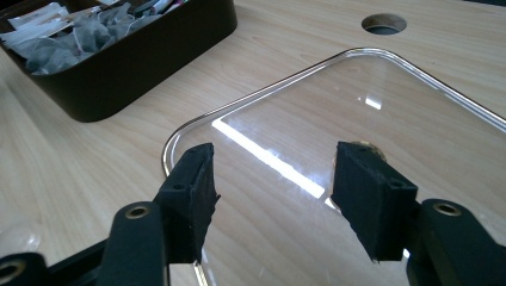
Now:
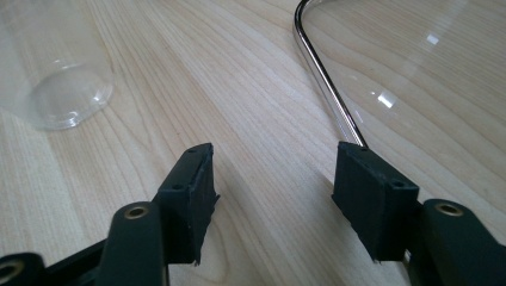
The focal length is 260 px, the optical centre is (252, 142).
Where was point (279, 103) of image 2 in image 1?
hidden
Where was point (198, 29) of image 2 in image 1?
[102, 172]
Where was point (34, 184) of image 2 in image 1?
out of view
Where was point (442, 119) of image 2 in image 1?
[253, 214]
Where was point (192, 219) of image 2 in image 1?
on the gripper
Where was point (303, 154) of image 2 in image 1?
hidden
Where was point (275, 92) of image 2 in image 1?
hidden
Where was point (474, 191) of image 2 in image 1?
[264, 266]
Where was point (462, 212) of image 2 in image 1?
on the gripper
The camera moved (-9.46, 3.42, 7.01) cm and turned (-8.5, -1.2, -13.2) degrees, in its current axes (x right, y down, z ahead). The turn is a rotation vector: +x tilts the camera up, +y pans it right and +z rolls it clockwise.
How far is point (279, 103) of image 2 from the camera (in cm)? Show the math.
Same point in image 1: hidden, so can't triangulate
Depth by eye ≈ 13.2 cm
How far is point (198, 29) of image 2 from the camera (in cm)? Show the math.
Same point in image 1: (102, 172)
Lens distortion: small
With the camera's turn undone = (102, 172) rotated by (8.5, 1.2, 13.2) degrees = (110, 99)
Shift in x = 110 − 198 = -88 px
Pixels from centre = 110 − 252 = -142 px
Depth = (focal length × move right − pixels from centre × move ahead) / shift = (260 × (-9.46) − (-142) × 7.01) / (-88) = (-2459.6 − (-995.42)) / (-88) = -1464.18 / (-88) = 16.6 cm
